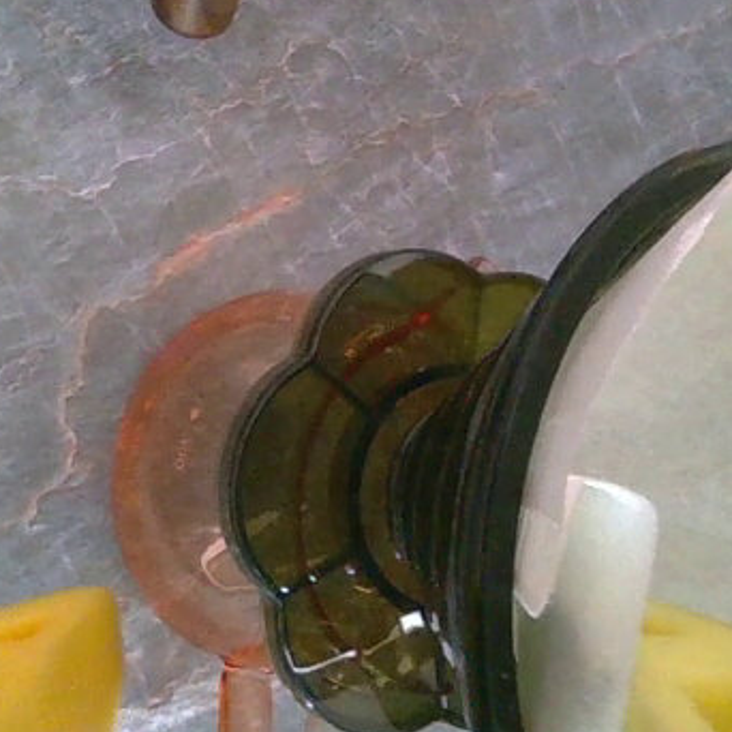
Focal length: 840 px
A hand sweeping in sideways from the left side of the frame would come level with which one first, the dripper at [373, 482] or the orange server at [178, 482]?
the orange server
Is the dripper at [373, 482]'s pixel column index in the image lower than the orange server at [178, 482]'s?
no
